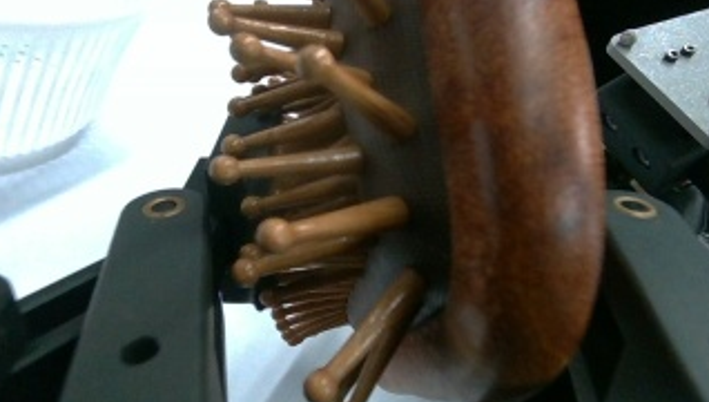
Say the depth of the spot at pixel [444, 380]. Report lengths in inches. Use a full sentence. -> The spot at pixel [444, 380] lies at roughly 2.9 in from the camera.
At what distance from the camera does the hairbrush at [504, 132] appear in inches? Use a full sentence. -> In this image, the depth of the hairbrush at [504, 132] is roughly 2.1 in.
How much distance lies between the spot at pixel [357, 356] and the spot at pixel [591, 139], point to point in inches? Use a full sentence. -> The spot at pixel [357, 356] and the spot at pixel [591, 139] sit about 1.7 in from each other.
Along the viewing direction, how far away is the spot at pixel [591, 139] in inches? Use a full sentence. -> The spot at pixel [591, 139] has a depth from the camera of 2.1 in.
Camera-to-spot at pixel [357, 356] range in inches? Use a full sentence. -> The picture puts the spot at pixel [357, 356] at a depth of 2.8 in.
camera to the spot at pixel [141, 353] distance pls
Report lengths in inches. Use a full sentence. -> Along the camera's viewing axis, the spot at pixel [141, 353] is 2.3 in out.
Distance of the spot at pixel [433, 41] from the lens in inches? Tell me briefly. -> The depth of the spot at pixel [433, 41] is 2.3 in.
Depth to the spot at pixel [326, 235], please. Report lengths in inches. Use a full sentence. -> From the lens, the spot at pixel [326, 235] is about 2.8 in away.
